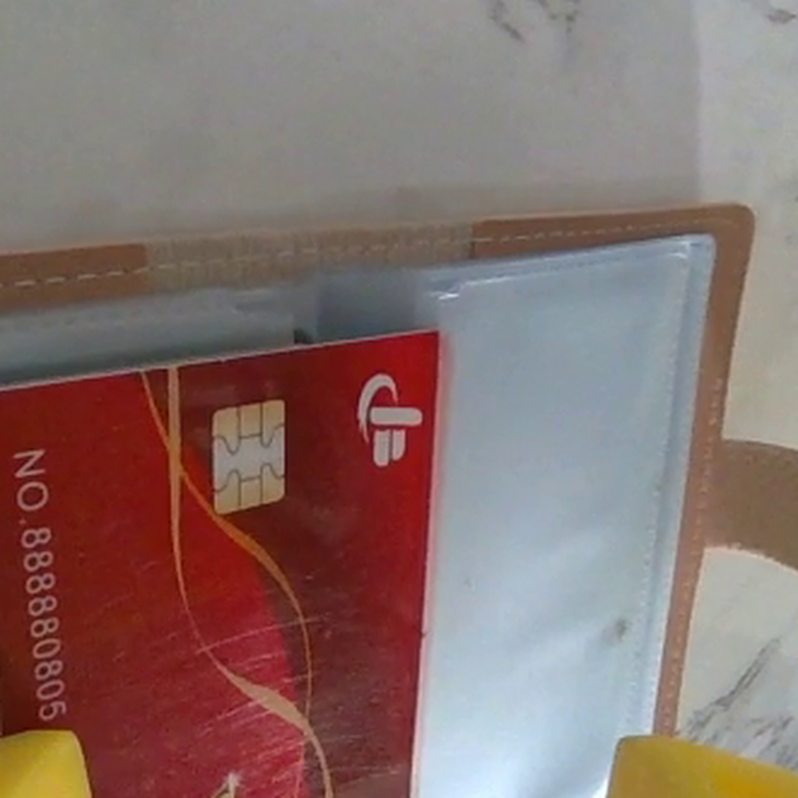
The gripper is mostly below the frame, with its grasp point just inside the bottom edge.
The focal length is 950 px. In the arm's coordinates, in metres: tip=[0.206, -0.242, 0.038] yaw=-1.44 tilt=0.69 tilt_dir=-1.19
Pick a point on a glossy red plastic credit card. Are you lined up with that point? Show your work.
Glossy red plastic credit card: pixel (210, 664)
Going straight down, the gripper lands at: (266, 717)
Offset right in the image ≈ -0.007 m
Offset up in the image ≈ 0.009 m
Image right, in the arm's axes = (cos(yaw), sin(yaw)) = (cos(-1.44), sin(-1.44)) = (0.130, -0.991)
Image up, in the arm's axes = (-sin(yaw), cos(yaw)) = (0.991, 0.130)
Move = offset right × image right + offset up × image up = -0.007 × (0.130, -0.991) + 0.009 × (0.991, 0.130) = (0.008, 0.008) m
Goal = tip + move = (0.206, -0.242) + (0.008, 0.008) = (0.214, -0.234) m
Distance to move = √(0.008² + 0.008²) = 0.011 m
Lined up (within 0.02 m)? 0.011 < 0.02, so yes
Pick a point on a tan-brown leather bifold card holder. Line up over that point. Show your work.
Tan-brown leather bifold card holder: pixel (174, 278)
Going straight down, the gripper lands at: (266, 717)
Offset right in the image ≈ -0.001 m
Offset up in the image ≈ 0.047 m
Image right, in the arm's axes = (cos(yaw), sin(yaw)) = (cos(-1.44), sin(-1.44)) = (0.130, -0.991)
Image up, in the arm's axes = (-sin(yaw), cos(yaw)) = (0.991, 0.130)
Move = offset right × image right + offset up × image up = -0.001 × (0.130, -0.991) + 0.047 × (0.991, 0.130) = (0.046, 0.007) m
Goal = tip + move = (0.206, -0.242) + (0.046, 0.007) = (0.252, -0.235) m
Distance to move = √(0.046² + 0.007²) = 0.047 m
Lined up already (within 0.02 m)? 0.047 ≥ 0.02, so no
